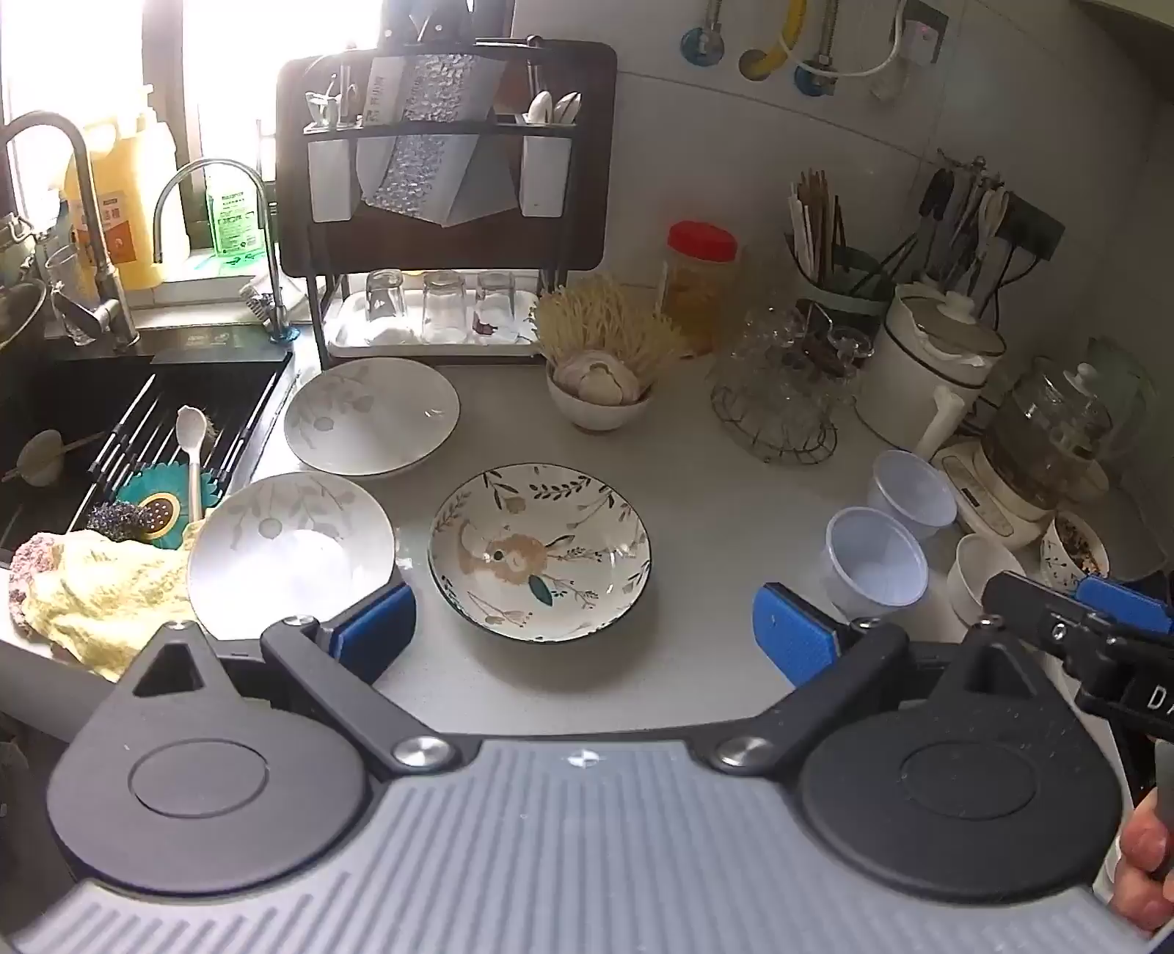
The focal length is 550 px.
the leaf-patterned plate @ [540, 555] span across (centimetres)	18.3
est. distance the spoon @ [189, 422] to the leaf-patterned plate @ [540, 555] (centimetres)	50.2
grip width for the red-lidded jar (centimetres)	8.9
